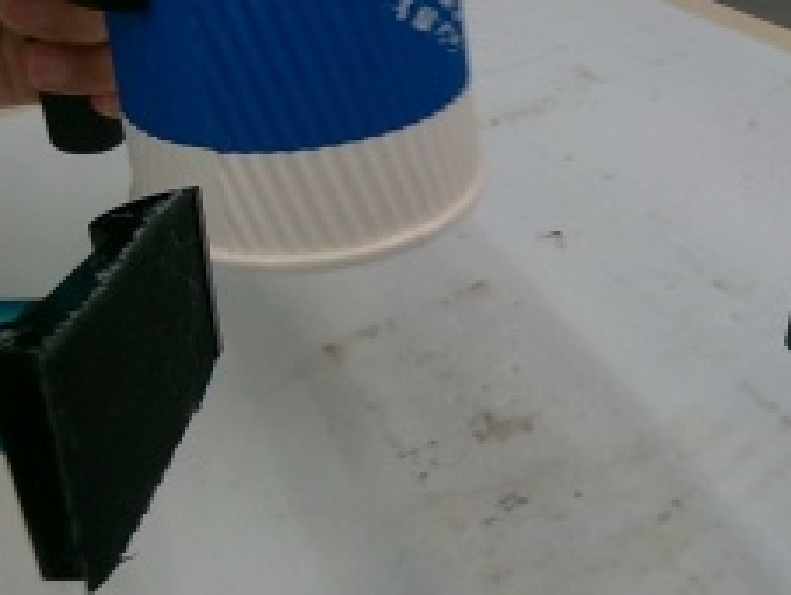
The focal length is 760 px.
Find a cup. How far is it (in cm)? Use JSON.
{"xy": [292, 57], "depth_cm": 13.0}
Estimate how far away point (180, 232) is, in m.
0.10
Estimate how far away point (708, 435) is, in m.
0.26
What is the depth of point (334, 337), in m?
0.30
